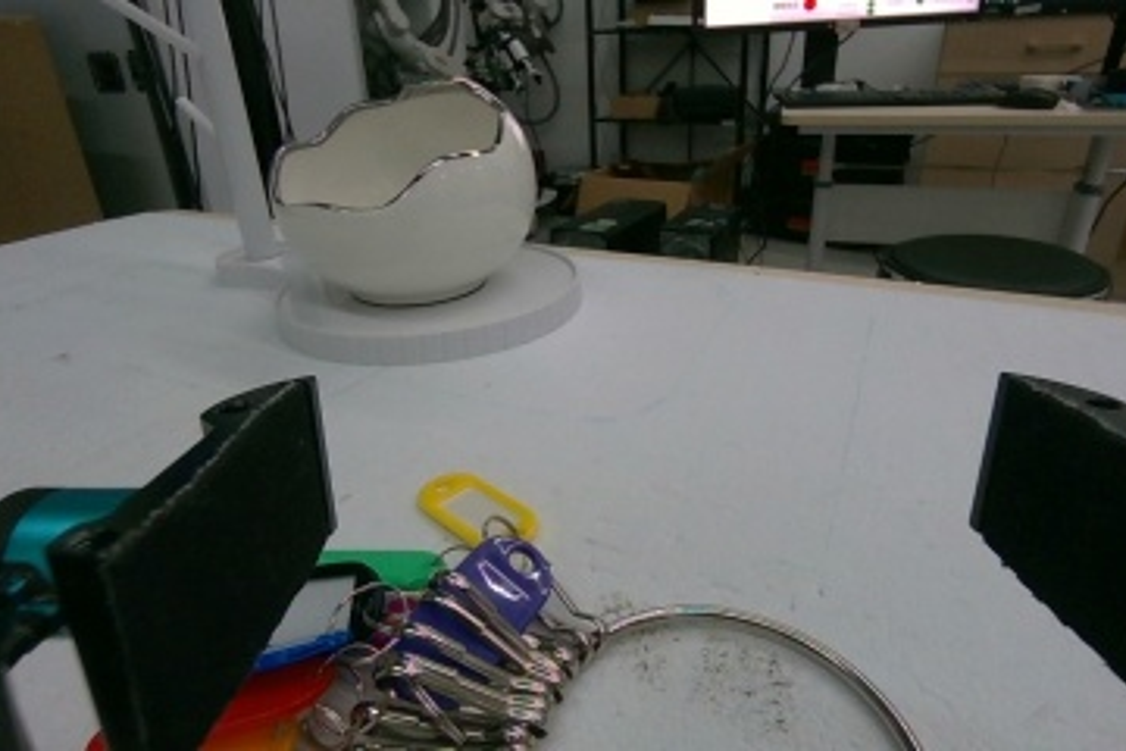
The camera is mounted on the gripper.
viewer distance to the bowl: 297 millimetres
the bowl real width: 124 millimetres
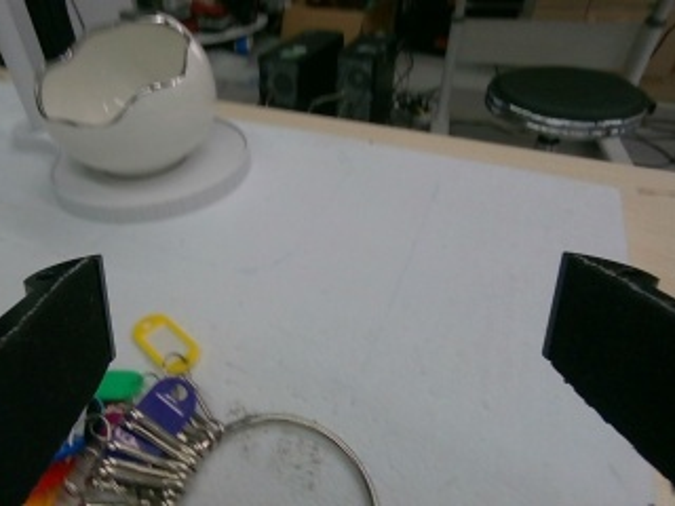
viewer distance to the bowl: 385 millimetres
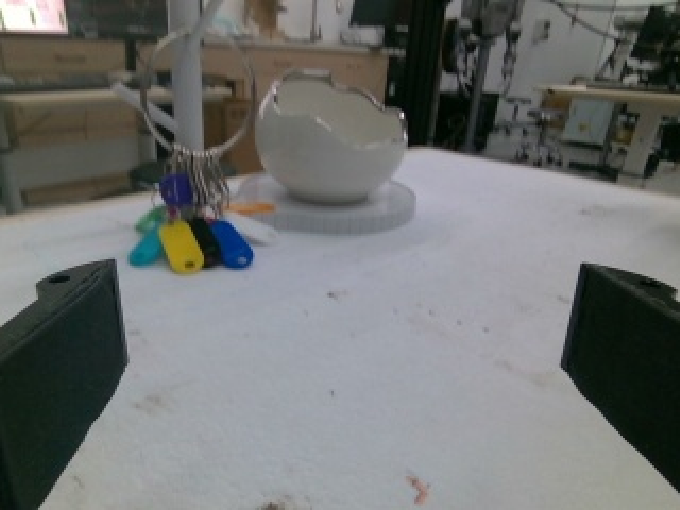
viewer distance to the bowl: 356 millimetres
